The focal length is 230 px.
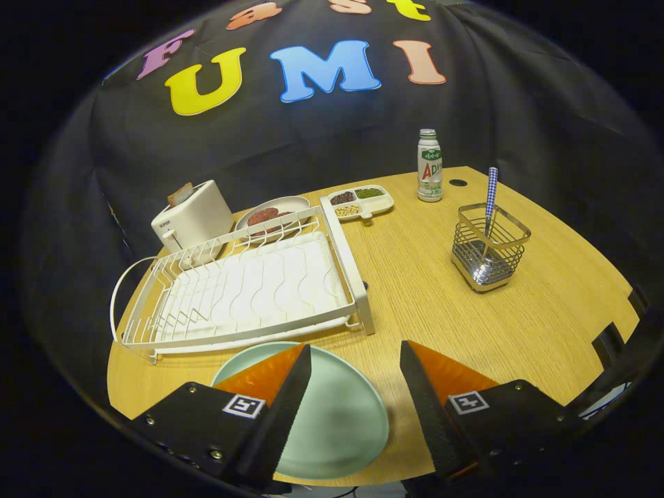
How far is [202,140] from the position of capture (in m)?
0.607

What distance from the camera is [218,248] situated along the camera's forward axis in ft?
1.604

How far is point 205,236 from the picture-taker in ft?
1.478

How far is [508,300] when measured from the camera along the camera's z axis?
226mm

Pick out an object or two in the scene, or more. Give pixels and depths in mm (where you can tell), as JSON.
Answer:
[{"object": "wire basket", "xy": [489, 256]}, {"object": "pale green plate", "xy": [337, 416], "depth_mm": 161}, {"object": "table", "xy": [461, 325], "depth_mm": 224}, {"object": "spoon", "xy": [490, 200], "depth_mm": 250}, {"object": "dish rack", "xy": [240, 291], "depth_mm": 371}]

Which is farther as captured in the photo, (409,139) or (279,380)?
(409,139)

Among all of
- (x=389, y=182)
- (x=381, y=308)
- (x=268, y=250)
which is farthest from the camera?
(x=389, y=182)

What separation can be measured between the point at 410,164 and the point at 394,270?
2.116ft

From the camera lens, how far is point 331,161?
74.6 cm

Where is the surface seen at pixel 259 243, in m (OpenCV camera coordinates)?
(-0.163, -0.014, 0.488)

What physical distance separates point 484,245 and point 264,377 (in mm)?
298

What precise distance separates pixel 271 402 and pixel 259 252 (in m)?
0.406

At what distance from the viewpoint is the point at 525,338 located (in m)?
0.171

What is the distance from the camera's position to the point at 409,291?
0.293m

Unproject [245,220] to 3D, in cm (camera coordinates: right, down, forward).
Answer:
(-23.6, -8.8, 58.0)

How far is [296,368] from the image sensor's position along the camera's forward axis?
11.1 centimetres

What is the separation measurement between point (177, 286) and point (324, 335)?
1.249 feet

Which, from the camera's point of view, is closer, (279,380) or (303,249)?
(279,380)
